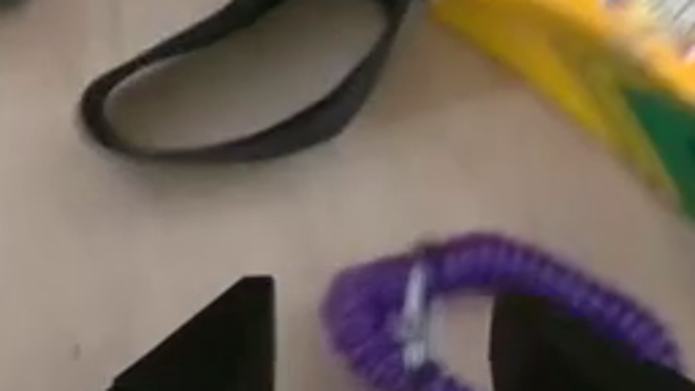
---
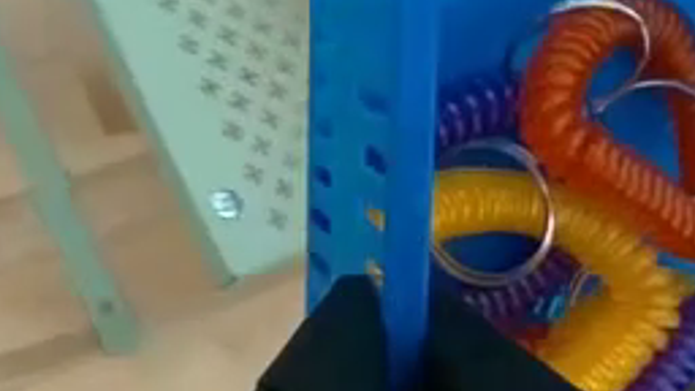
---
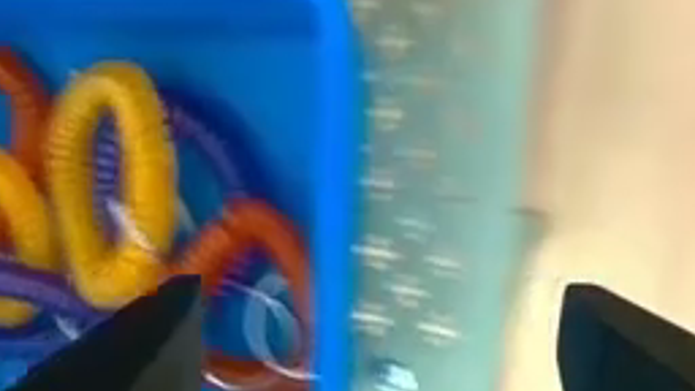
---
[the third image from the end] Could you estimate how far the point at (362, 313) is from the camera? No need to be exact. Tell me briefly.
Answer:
The camera is 141 mm from the point at (362, 313).
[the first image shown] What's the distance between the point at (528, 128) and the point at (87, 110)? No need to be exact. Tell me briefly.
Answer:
Around 77 mm, point to point.
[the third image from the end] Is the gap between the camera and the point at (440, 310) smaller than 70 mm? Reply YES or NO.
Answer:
NO
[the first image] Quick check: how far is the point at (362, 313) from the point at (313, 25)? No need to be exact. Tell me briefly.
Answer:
approx 53 mm
